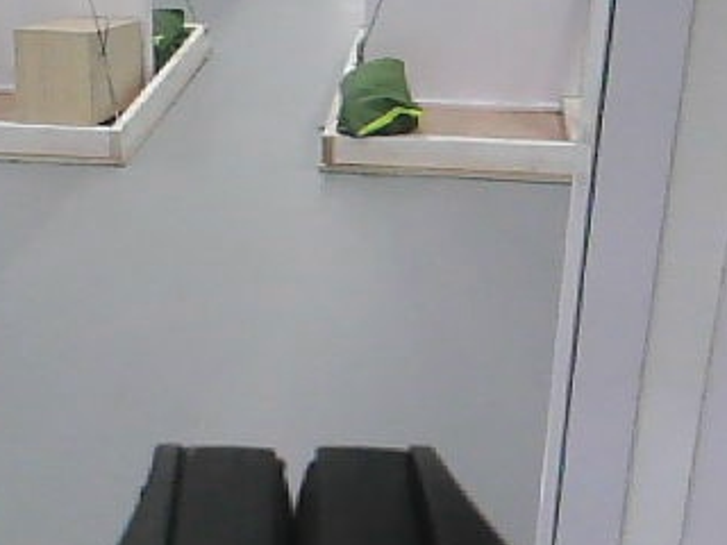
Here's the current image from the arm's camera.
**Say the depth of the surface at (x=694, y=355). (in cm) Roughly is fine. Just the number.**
56

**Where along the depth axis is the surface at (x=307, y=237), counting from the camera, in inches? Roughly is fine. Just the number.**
98

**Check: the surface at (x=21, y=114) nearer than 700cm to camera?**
yes

